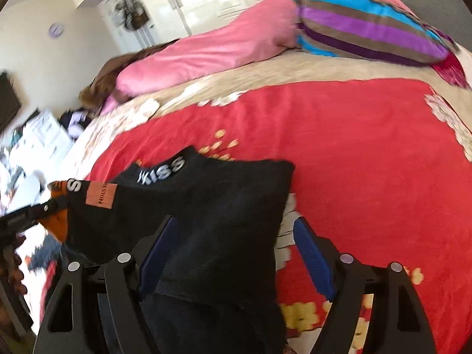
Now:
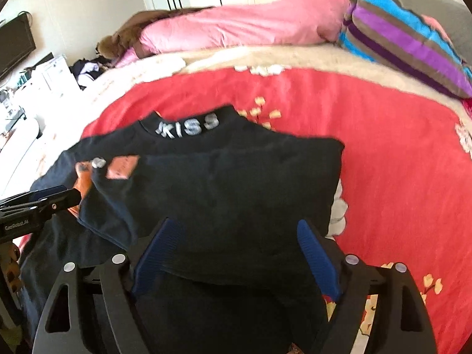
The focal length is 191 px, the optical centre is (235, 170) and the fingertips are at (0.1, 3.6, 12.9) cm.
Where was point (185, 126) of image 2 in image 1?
[157, 172]
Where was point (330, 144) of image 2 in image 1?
[279, 164]
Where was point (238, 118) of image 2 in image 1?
[198, 156]
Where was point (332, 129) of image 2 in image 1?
[285, 145]
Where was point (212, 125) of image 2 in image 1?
[179, 167]
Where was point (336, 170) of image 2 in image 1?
[286, 186]
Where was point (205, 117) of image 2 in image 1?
[173, 161]
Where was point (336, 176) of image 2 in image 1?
[286, 192]
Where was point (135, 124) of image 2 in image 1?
[121, 175]
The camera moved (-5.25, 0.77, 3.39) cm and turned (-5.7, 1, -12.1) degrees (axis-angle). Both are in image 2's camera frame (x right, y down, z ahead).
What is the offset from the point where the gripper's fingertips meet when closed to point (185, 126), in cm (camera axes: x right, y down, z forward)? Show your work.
Same point in image 1: (157, 172)
Lens distortion: too large to triangulate
Depth by eye ≈ 23.6 cm
Right of the camera ≈ -6.4 cm
Down from the camera ≈ -5.8 cm
From the fingertips = (right, down, depth) - fingertips = (-6.4, -5.8, 23.6) - (0.1, 3.6, 12.9) = (-6.5, -9.4, 10.7) cm
Between the fingers? no
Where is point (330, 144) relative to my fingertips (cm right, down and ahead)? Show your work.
Same point in image 1: (279, 164)
Lens distortion: too large to triangulate
Depth by eye ≈ 17.2 cm
Right of the camera ≈ 9.5 cm
Down from the camera ≈ -2.6 cm
From the fingertips = (right, down, depth) - fingertips = (9.5, -2.6, 17.2) - (0.1, 3.6, 12.9) = (9.4, -6.2, 4.3) cm
Between the fingers? no
